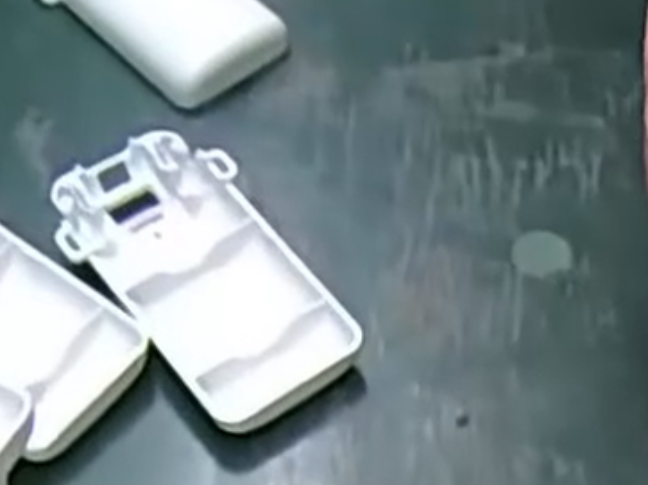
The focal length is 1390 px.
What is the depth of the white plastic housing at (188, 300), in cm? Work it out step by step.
Endpoints: (110, 156), (299, 405)
Physical span ≈ 8.5 cm
Apparent span = √((299 − 110)² + (405 − 156)²) = 313 px
Distance from the camera = focal length × physical span / apparent span = 1390 × 8.5 / 313 = 37.7 cm
